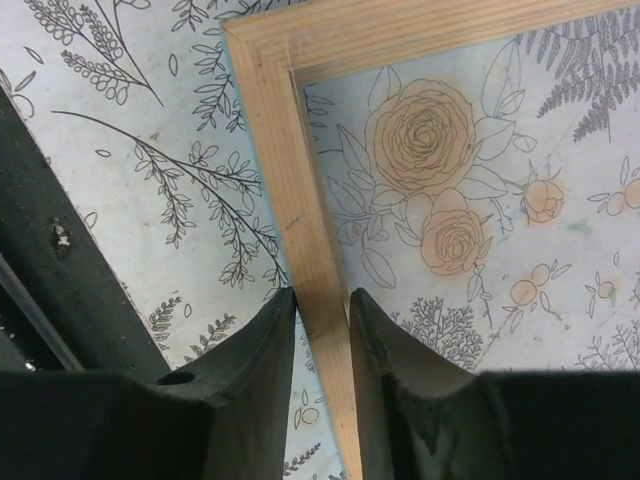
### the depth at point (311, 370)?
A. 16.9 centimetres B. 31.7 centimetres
A. 16.9 centimetres

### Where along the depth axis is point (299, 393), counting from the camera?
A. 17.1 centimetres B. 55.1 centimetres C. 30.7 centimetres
A. 17.1 centimetres

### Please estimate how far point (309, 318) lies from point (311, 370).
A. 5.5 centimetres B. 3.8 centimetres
B. 3.8 centimetres

